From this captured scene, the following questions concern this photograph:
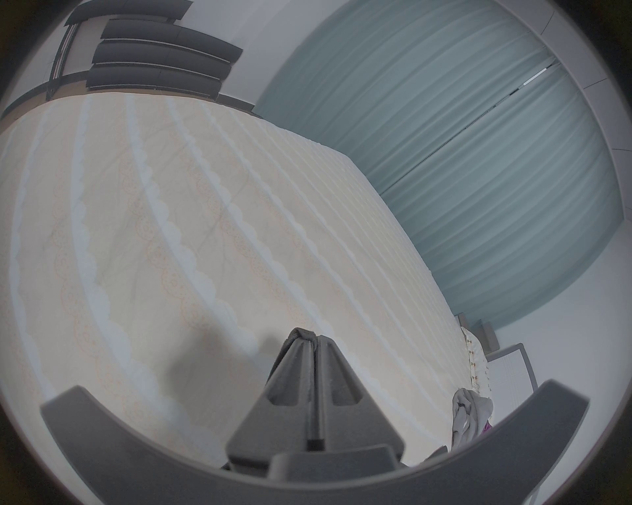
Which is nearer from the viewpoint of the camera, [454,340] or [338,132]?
[454,340]

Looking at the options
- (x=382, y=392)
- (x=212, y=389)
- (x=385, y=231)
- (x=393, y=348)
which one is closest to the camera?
(x=212, y=389)

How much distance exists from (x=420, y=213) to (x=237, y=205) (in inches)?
52.41

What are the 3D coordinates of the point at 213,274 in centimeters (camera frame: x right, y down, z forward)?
(-8.7, 1.9, 13.2)

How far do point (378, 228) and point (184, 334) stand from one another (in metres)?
0.554

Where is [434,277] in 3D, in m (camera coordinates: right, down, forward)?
(0.993, 0.210, 1.246)

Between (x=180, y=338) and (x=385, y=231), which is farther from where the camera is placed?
(x=385, y=231)

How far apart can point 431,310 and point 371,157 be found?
1.142 metres

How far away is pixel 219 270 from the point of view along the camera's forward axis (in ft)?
0.452

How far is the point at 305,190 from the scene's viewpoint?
12.86 inches

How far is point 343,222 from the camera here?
36.6 centimetres

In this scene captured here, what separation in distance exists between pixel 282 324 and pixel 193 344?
7.9 cm

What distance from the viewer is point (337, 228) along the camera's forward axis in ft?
1.086

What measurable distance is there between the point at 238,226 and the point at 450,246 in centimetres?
146.3

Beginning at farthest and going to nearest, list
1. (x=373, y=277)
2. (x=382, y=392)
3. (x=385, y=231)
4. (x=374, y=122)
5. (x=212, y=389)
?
1. (x=374, y=122)
2. (x=385, y=231)
3. (x=373, y=277)
4. (x=382, y=392)
5. (x=212, y=389)

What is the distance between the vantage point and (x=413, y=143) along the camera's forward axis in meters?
0.993

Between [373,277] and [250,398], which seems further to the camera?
[373,277]

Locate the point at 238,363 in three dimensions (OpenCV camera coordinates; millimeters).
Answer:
(-59, 85, 109)

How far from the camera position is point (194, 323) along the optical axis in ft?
0.339

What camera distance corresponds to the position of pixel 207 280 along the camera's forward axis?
4.95 inches

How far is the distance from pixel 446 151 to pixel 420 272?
37.00 inches

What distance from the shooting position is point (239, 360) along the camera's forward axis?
11.1cm

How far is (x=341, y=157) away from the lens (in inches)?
32.61
